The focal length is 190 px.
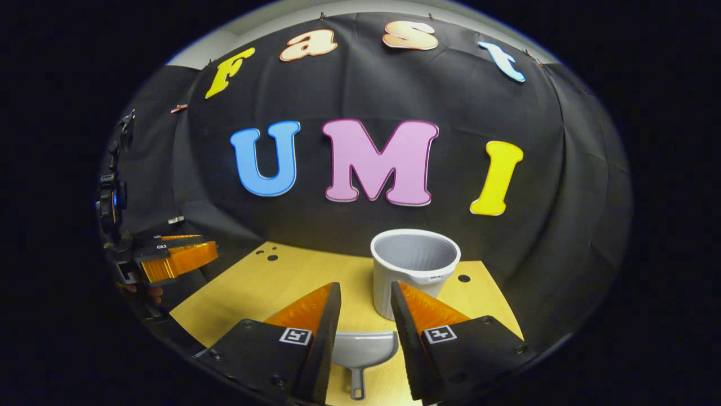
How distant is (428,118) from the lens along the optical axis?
1.494 ft

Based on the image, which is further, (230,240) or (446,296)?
(230,240)

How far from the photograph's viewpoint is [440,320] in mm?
79

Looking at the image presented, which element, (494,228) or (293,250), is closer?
(494,228)

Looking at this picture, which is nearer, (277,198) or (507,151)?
(507,151)

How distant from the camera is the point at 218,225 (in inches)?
26.07

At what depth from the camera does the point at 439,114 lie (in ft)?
1.46

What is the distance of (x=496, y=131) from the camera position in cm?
41.7

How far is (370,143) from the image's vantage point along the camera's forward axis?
520mm

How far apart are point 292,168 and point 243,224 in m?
0.45

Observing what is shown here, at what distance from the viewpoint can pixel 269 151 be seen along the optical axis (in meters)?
0.58

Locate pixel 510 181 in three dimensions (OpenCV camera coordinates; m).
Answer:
(0.523, -0.105, 0.470)

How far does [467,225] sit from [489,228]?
0.10 meters

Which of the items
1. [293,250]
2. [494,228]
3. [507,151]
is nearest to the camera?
[507,151]

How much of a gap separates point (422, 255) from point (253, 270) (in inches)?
23.72

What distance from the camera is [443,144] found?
48.6cm

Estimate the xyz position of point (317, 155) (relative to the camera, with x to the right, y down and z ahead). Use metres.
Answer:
(-0.147, -0.196, 0.564)

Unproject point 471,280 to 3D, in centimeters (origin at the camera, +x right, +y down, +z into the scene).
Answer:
(40.4, 30.5, 52.6)

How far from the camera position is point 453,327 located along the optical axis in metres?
0.06

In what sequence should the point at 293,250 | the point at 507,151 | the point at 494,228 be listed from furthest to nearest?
the point at 293,250
the point at 494,228
the point at 507,151

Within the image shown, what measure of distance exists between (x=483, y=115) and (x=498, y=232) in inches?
19.60

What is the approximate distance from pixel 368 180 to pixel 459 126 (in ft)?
1.19

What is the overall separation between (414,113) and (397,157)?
0.17 m
